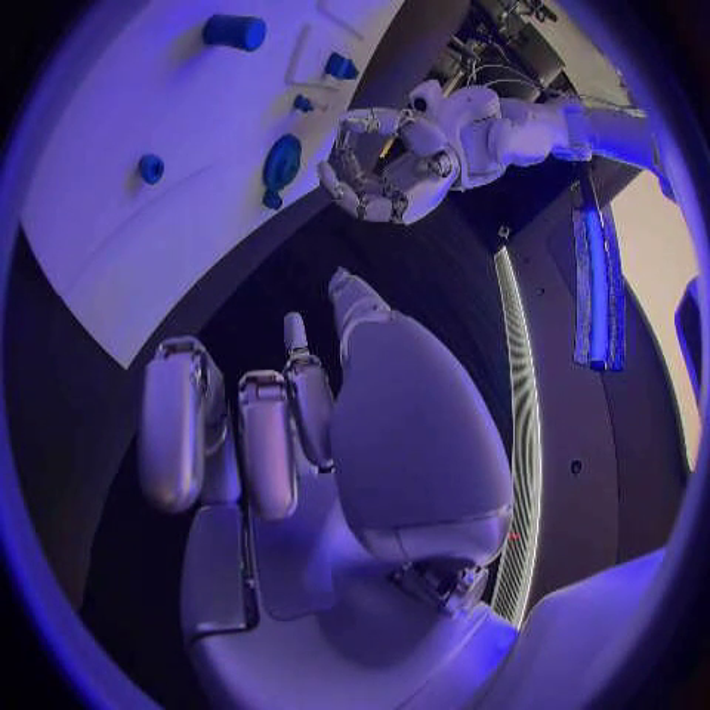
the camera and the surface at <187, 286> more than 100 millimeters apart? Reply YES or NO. YES
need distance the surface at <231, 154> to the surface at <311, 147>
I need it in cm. roughly 15.5 centimeters
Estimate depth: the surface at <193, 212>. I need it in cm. The camera is 12.8 centimeters from the surface at <193, 212>.
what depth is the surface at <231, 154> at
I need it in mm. 127 millimeters.
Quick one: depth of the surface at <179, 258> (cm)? I'd say 14.0 centimeters.
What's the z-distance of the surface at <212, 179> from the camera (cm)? About 12.6 centimeters from the camera.
